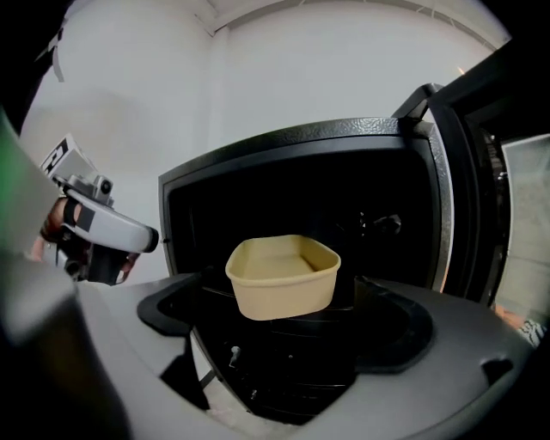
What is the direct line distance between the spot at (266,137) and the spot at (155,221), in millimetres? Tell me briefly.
Going straight from the spot at (266,137) to the spot at (155,221) covers 571 millimetres.
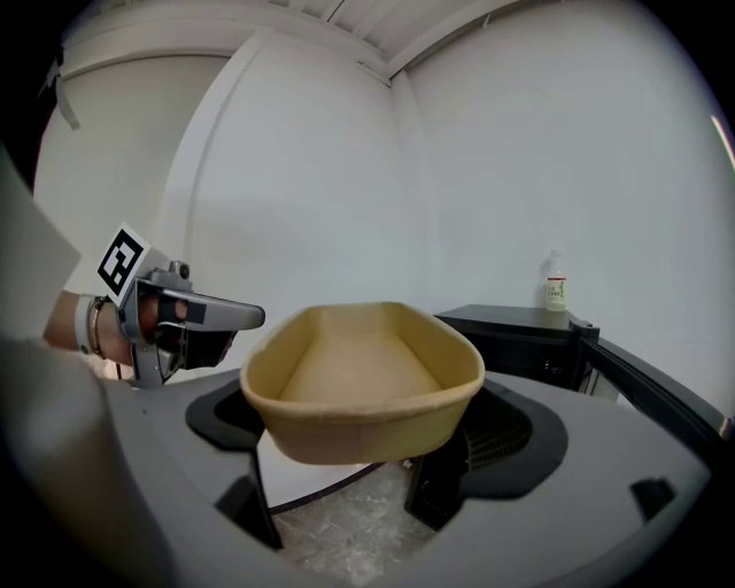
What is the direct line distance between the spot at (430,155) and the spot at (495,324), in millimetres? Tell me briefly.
Going straight from the spot at (430,155) to the spot at (495,324) covers 932 millimetres.
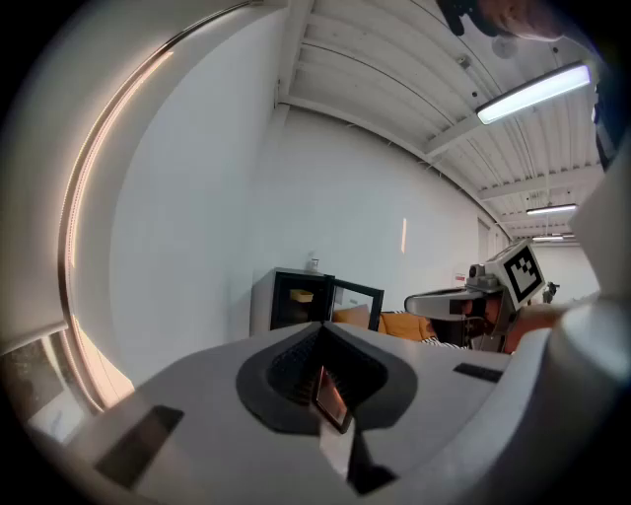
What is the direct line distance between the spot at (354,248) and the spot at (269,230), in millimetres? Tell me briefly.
Going straight from the spot at (354,248) to the spot at (269,230) covers 812 millimetres.
